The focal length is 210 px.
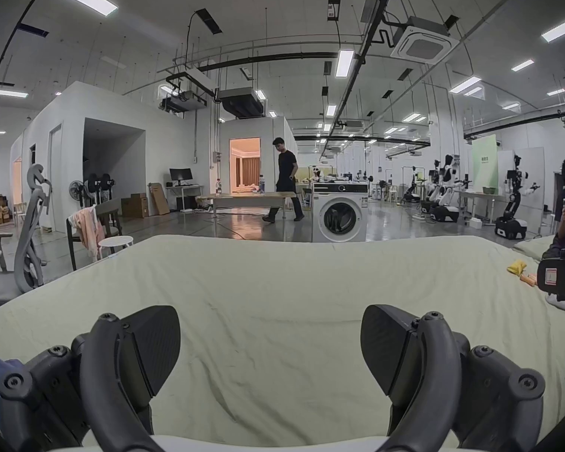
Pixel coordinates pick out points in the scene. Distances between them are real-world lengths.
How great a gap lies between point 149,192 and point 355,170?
22.987 feet

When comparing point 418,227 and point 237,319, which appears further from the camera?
point 418,227

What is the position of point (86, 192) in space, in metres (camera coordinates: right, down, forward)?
(-3.409, -0.515, 2.589)

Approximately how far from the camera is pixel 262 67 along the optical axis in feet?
20.48

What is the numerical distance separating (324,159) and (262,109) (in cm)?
295.0

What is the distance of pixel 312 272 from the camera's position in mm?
687

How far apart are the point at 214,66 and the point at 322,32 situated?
326.8 cm

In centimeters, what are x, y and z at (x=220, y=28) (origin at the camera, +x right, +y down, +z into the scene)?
(-161.9, -539.5, 388.7)

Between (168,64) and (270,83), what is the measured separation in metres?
4.22

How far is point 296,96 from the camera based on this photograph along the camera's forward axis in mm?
8186

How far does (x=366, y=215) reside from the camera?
2126 millimetres

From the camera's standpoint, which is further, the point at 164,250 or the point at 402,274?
the point at 164,250

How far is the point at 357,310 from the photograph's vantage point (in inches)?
18.64

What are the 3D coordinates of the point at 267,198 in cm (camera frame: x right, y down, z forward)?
(-14.4, -26.1, 201.0)

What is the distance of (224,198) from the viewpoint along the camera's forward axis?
2019 millimetres

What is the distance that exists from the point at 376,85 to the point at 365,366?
32.822 feet

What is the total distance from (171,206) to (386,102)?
9.62 meters

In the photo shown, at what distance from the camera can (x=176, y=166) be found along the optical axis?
18.989 feet

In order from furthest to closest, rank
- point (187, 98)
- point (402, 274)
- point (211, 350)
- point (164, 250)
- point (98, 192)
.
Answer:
1. point (187, 98)
2. point (98, 192)
3. point (164, 250)
4. point (402, 274)
5. point (211, 350)

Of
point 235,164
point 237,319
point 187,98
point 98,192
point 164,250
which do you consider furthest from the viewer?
point 235,164

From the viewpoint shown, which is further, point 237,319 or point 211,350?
point 237,319

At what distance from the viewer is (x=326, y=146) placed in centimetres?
747.8

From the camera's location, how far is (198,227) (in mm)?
3867
